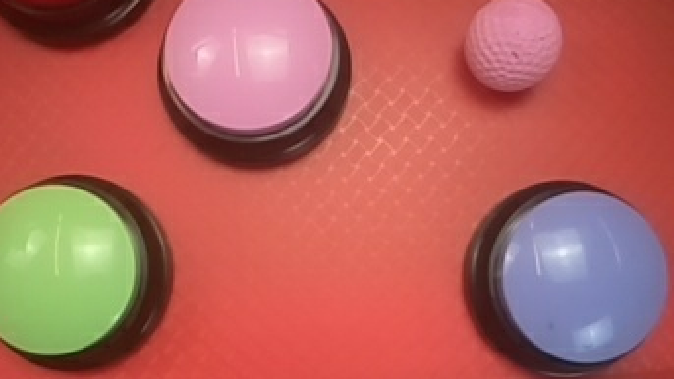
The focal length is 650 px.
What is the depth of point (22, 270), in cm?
26.9
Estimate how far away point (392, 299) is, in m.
0.31
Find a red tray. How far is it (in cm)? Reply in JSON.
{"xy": [362, 354], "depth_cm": 31.0}
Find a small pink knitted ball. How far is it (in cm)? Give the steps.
Pixel: (513, 44)
Edges: (466, 33), (560, 52)
Size in the image = √((560 - 466)² + (52 - 33)²) = 96 px
Real size ≈ 4.5 cm
Depth = focal length × real size / size in the image = 650 × 4.5 / 96 = 30.5 cm
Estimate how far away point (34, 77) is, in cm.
32.0
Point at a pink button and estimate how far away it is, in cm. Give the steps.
Pixel: (248, 55)
Edges: (162, 56), (340, 56)
Size in the image = 340 - 162 = 178 px
Real size ≈ 8.0 cm
Depth = focal length × real size / size in the image = 650 × 8.0 / 178 = 29.2 cm
